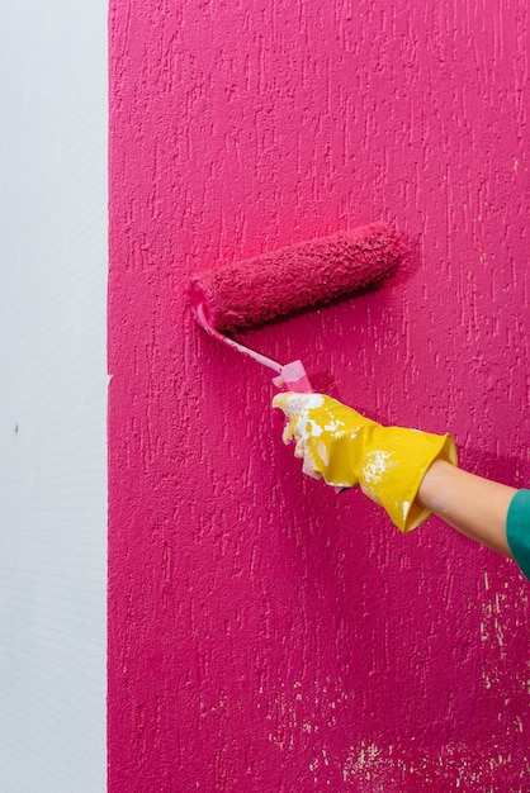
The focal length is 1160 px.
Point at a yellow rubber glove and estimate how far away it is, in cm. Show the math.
Position in the image: (363, 454)
Opposite edges: (273, 406), (430, 512)
Apparent span = sqrt((430 - 273)**2 + (512 - 406)**2) = 189 px
Actual span ~ 20.4 cm
Distance = focal length * actual span / apparent span = 1160 * 20.4 / 189 = 125.2 cm
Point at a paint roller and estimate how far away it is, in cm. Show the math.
Position in the image: (292, 286)
Opposite edges: (200, 324), (401, 241)
Apparent span = sqrt((401 - 200)**2 + (324 - 241)**2) = 217 px
Actual span ~ 24.7 cm
Distance = focal length * actual span / apparent span = 1160 * 24.7 / 217 = 132.0 cm
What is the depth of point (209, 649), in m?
1.315
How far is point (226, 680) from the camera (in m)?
1.314
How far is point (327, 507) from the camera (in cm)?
136.1
